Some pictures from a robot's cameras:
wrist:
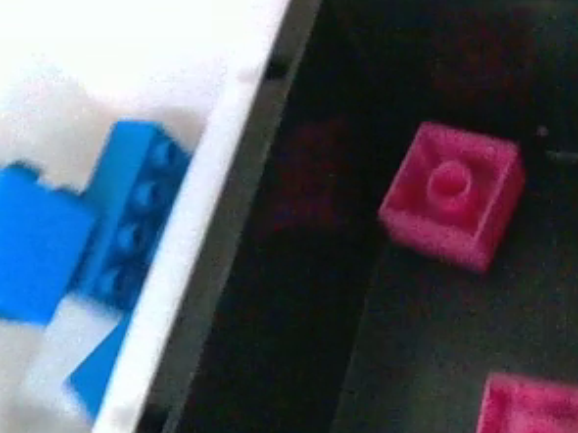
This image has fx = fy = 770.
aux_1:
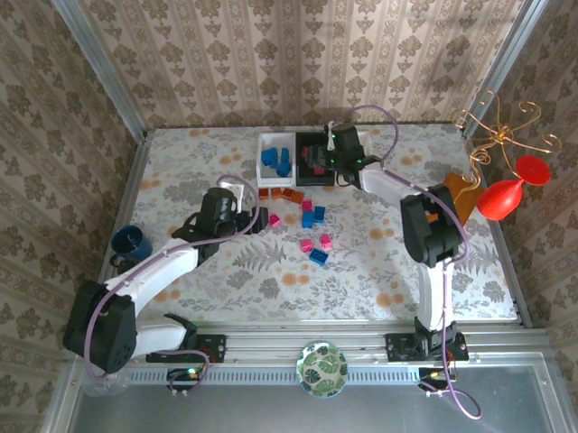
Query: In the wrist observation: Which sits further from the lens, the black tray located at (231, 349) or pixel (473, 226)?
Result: pixel (473, 226)
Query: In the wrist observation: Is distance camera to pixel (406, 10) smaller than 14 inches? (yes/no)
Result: Yes.
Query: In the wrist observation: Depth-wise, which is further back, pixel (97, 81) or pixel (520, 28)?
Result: pixel (97, 81)
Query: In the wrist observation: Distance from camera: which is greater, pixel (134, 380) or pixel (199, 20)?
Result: pixel (199, 20)
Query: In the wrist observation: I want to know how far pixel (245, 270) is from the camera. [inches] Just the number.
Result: 7.0
